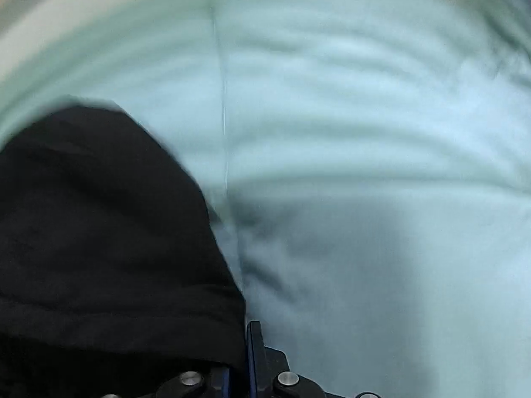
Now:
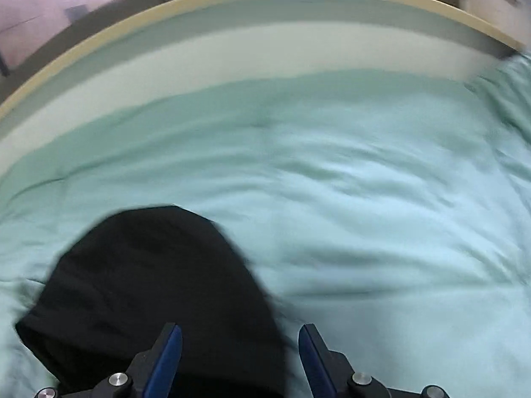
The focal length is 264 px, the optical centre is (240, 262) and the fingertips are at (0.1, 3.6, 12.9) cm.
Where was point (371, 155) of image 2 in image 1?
[349, 32]
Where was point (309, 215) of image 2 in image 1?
[268, 88]
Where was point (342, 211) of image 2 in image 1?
[315, 83]
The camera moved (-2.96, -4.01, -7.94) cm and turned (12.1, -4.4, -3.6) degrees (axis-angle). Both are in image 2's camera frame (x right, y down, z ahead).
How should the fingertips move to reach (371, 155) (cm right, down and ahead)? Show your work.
In image 1: (349, 32)
Lens distortion: too large to triangulate
Depth by eye ~ 26.4 cm
Right of the camera ~ 15.4 cm
Down from the camera ~ -12.6 cm
From the fingertips = (right, down, depth) - fingertips = (15.4, -12.6, 26.4) - (0.1, 3.6, 12.9) = (15.3, -16.2, 13.5) cm
Between the fingers? no
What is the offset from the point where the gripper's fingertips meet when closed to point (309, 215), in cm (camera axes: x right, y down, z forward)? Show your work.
In image 1: (268, 88)
Lens distortion: too large to triangulate
Depth by eye ~ 25.8 cm
Right of the camera ~ 7.0 cm
Down from the camera ~ -4.7 cm
From the fingertips = (right, down, depth) - fingertips = (7.0, -4.7, 25.8) - (0.1, 3.6, 12.9) = (6.9, -8.3, 12.9) cm
Between the fingers? no
